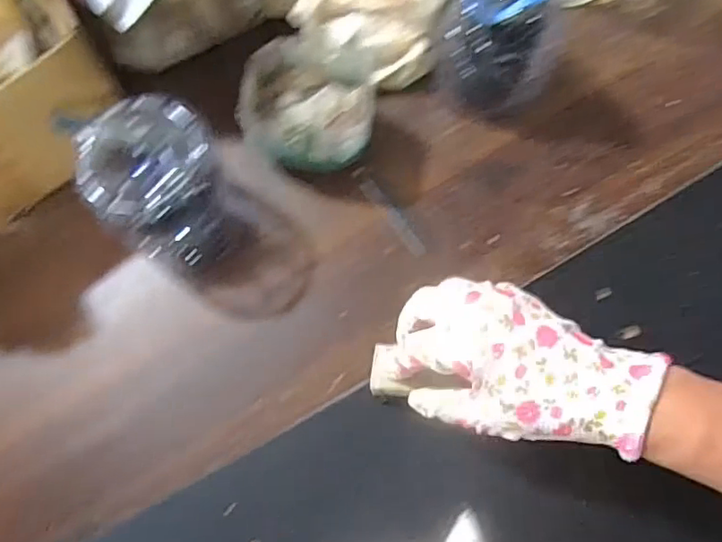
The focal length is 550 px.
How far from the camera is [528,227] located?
477 millimetres

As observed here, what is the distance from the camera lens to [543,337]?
0.951 feet

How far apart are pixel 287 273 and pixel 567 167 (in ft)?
0.852

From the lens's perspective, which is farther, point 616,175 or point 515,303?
point 616,175

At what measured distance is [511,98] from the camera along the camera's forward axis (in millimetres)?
496

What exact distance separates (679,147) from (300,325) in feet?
1.191

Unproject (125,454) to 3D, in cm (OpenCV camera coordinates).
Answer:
(-18.8, 14.8, 42.6)

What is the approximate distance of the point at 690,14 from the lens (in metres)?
0.536

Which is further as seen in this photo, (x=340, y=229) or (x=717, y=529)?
(x=340, y=229)

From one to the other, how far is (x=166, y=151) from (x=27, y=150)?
0.410 ft

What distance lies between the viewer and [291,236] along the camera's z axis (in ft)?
1.575

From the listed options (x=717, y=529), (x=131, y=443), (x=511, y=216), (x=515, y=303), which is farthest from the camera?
(x=511, y=216)

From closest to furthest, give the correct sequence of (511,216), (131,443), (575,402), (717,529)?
1. (575,402)
2. (717,529)
3. (131,443)
4. (511,216)

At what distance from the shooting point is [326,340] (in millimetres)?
452

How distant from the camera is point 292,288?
46.8 cm

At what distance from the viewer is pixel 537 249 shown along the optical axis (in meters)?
0.467

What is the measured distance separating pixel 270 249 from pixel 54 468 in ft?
0.816

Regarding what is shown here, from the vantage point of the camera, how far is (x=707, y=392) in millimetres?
268

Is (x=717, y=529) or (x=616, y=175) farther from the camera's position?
(x=616, y=175)

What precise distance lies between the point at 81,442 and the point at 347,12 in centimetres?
41.4

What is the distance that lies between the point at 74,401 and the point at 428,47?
42.5cm

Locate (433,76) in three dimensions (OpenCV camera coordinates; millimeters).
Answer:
(64, -172, 512)

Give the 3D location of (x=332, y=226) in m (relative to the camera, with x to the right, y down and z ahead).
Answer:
(-0.025, -0.037, 0.482)
